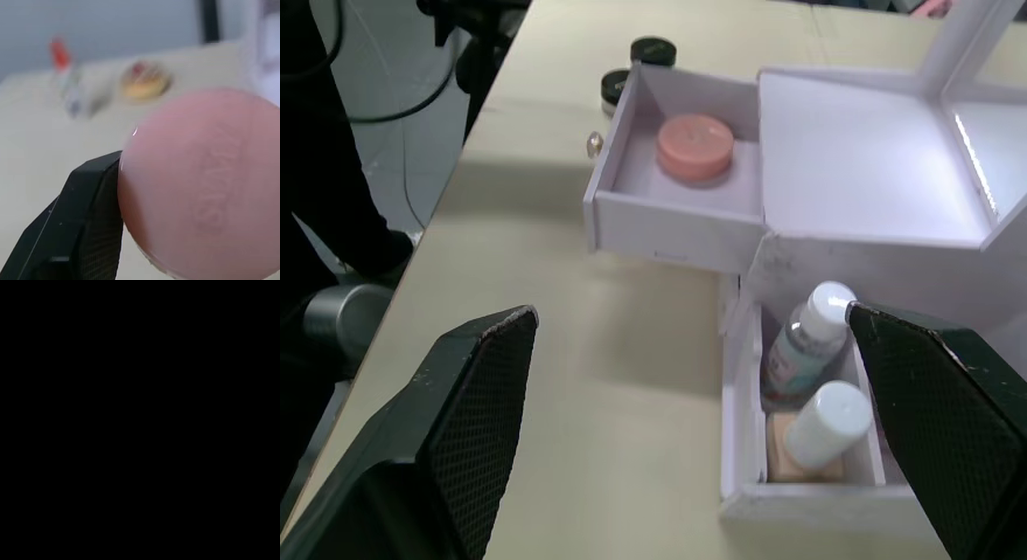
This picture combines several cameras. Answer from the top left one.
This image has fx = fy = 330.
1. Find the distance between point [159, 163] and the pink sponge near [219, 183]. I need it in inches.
0.7 in
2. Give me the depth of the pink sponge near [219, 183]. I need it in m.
0.083 m
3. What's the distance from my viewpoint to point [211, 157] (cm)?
8.6 cm
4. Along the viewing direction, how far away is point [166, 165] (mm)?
86 mm
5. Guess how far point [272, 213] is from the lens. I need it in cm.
8.0 cm
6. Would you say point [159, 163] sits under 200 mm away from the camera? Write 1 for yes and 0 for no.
1
